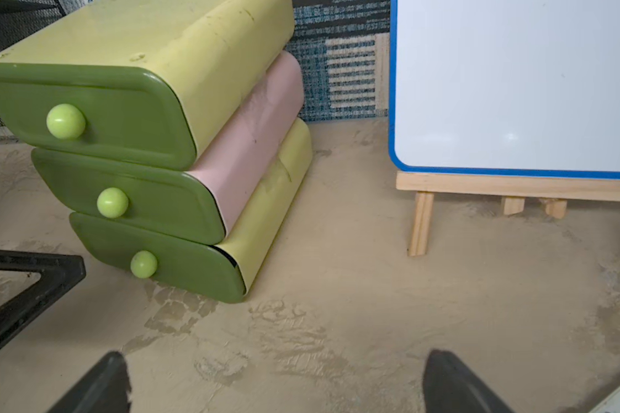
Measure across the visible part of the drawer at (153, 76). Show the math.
True span ≈ 25.6 cm
Edges: (31, 144), (291, 2)
Span in the image = sqrt((291 - 31)^2 + (144 - 2)^2) = 296 px
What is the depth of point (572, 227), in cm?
36.0
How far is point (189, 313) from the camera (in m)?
0.361
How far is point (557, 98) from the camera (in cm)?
28.4
